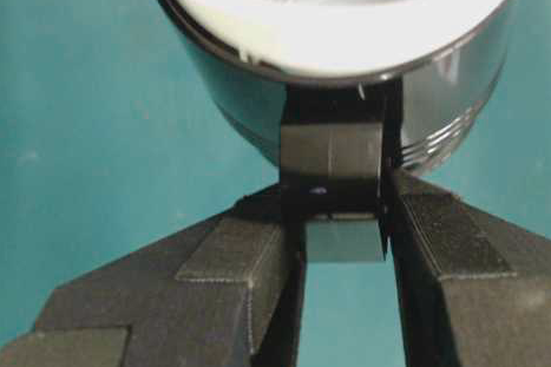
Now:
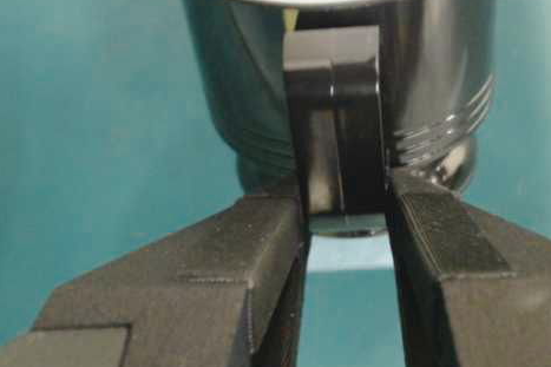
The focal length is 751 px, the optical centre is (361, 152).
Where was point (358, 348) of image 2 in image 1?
[389, 319]
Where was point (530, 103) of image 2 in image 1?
[550, 80]
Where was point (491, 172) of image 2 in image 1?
[512, 150]
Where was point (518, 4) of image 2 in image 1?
out of view
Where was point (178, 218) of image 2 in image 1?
[214, 200]
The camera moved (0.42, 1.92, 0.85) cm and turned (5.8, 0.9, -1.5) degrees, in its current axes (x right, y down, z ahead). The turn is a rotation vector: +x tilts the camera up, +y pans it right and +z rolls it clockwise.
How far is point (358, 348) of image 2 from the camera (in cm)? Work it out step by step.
Same point in image 1: (389, 319)
Lens distortion: small
Corrected for the turn = (389, 319) rotated by (-5.8, -0.9, 1.5) degrees = (372, 401)
Parallax in y = 401 - 348 = 53 px
Pixels from centre = 401 - 152 = 249 px
Depth = (focal length * move down - pixels from centre * move ahead) / parallax = (751 * 1.92 - 249 * 0.85) / 53 = (1441.92 - 211.65) / 53 = 1230.27 / 53 = 23.2 cm
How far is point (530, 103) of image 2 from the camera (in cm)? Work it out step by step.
Same point in image 1: (550, 80)
Lens distortion: small
Corrected for the turn = (550, 80) rotated by (-5.8, -0.9, 1.5) degrees = (538, 161)
Parallax in y = 161 - 103 = 58 px
Pixels from centre = 161 - 152 = 9 px
Depth = (focal length * move down - pixels from centre * move ahead) / parallax = (751 * 1.92 - 9 * 0.85) / 58 = (1441.92 - 7.65) / 58 = 1434.27 / 58 = 24.7 cm
